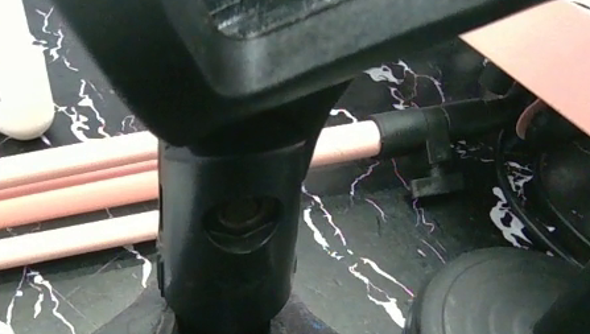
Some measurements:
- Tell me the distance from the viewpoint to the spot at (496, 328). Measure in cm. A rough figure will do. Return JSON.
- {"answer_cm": 24}
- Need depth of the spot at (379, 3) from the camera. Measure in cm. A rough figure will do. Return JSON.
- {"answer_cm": 6}
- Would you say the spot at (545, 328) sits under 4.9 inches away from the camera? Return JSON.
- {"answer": false}
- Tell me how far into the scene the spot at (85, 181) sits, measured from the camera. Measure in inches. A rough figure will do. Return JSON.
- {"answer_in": 10}
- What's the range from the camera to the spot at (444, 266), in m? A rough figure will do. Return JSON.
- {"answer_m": 0.27}
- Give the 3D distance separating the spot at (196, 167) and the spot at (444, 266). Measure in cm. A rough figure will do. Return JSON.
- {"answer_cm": 22}
